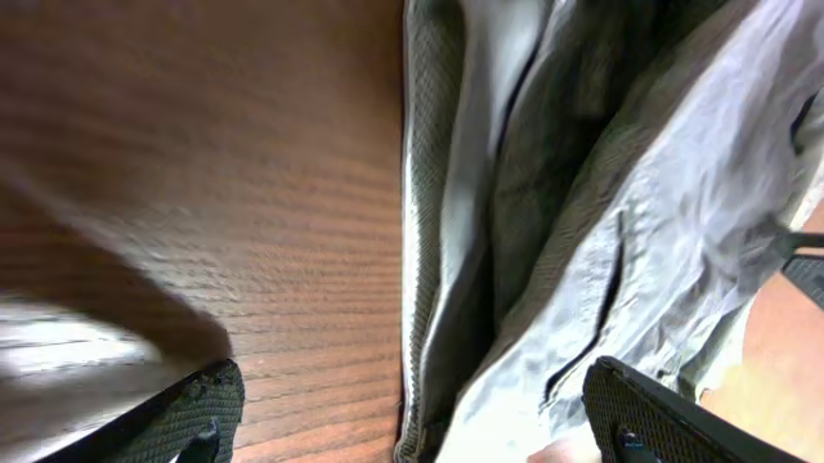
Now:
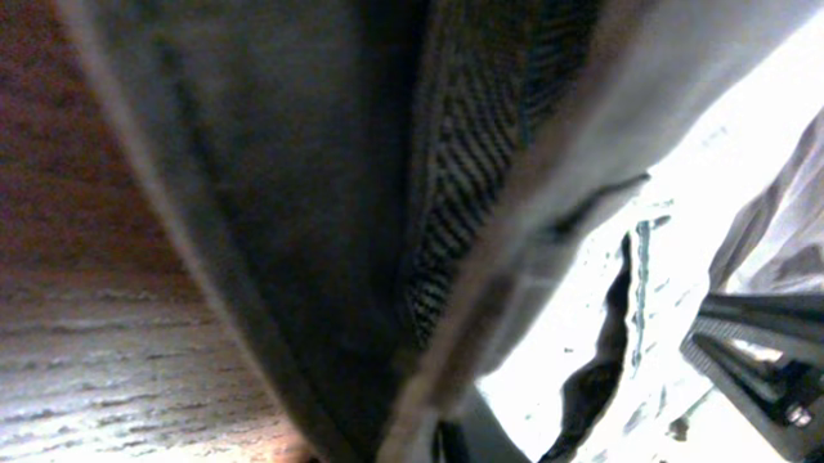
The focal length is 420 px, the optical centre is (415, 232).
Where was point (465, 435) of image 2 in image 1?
on the gripper
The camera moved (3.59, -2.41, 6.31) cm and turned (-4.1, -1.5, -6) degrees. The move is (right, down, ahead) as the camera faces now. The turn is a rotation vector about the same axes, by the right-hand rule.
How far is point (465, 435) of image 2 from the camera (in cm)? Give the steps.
In image 1: it moves with the camera, so can't triangulate
Depth by eye: about 6.0 cm
